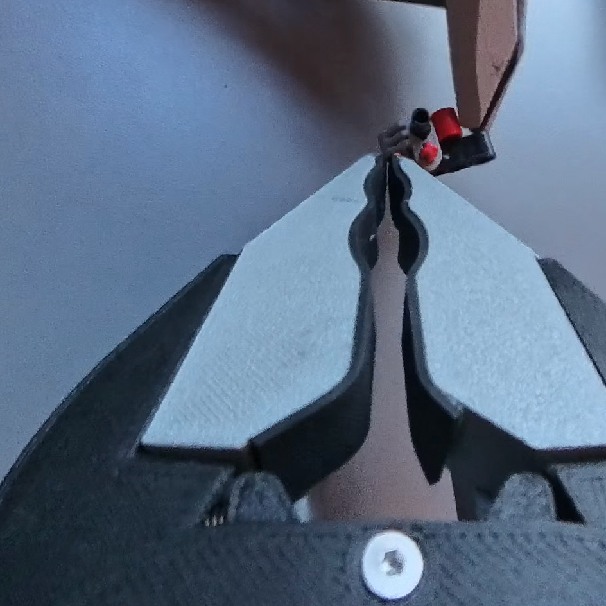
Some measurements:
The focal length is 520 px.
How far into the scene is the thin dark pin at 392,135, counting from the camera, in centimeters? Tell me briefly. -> The camera sees the thin dark pin at 392,135 at a depth of 14.2 cm.
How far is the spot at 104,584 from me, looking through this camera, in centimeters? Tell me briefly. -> In this image, the depth of the spot at 104,584 is roughly 5.8 cm.
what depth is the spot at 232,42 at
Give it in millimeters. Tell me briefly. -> In this image, the depth of the spot at 232,42 is roughly 162 mm.
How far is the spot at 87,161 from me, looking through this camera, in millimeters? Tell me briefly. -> The distance from the camera to the spot at 87,161 is 150 mm.
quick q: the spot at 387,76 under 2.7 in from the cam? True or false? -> False
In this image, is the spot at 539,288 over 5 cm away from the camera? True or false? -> True
